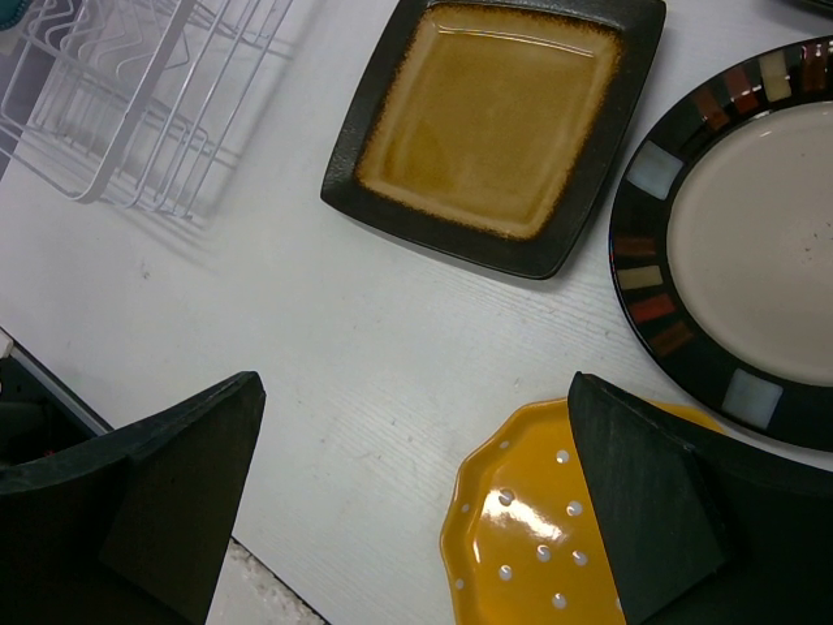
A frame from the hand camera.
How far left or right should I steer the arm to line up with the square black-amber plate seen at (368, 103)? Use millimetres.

Probably 35 mm to the left.

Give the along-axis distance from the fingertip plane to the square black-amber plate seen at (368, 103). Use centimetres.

29.1 cm from the fingertips.

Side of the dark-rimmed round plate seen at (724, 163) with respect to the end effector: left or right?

Going by the photo, right.

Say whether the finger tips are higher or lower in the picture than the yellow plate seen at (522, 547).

In the picture, the finger tips appear higher than the yellow plate seen at (522, 547).

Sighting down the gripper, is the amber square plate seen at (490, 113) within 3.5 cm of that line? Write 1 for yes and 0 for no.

0

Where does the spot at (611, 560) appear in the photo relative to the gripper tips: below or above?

In the photo, the spot at (611, 560) is below the gripper tips.

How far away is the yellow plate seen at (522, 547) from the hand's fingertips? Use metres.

The gap is 0.217 m.

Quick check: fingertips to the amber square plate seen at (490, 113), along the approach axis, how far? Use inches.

10.4 in more.

